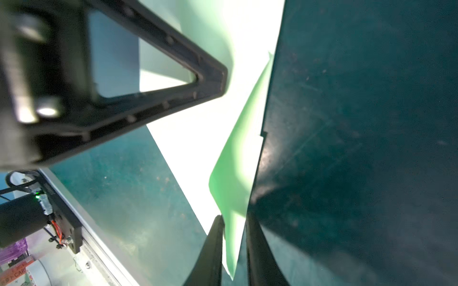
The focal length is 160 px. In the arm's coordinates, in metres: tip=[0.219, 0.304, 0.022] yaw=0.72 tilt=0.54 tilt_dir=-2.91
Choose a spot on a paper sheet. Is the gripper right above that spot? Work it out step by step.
Paper sheet: at (234, 29)
Spot straight below the gripper: (237, 210)
Gap right in the image ≈ -0.002 m
Gap up in the image ≈ 0.100 m
Image right, in the arm's axes = (cos(yaw), sin(yaw)) = (cos(0.72), sin(0.72)) = (0.752, 0.659)
Image up, in the arm's axes = (-sin(yaw), cos(yaw)) = (-0.659, 0.752)
Move = gap right × image right + gap up × image up = -0.002 × (0.752, 0.659) + 0.100 × (-0.659, 0.752) = (-0.067, 0.074) m
Target = tip + move = (0.219, 0.304) + (-0.067, 0.074) = (0.152, 0.378) m
Length of the move = √((-0.067)² + 0.074²) = 0.100 m
Lined up (within 0.02 m)? 0.100 ≥ 0.02, so no
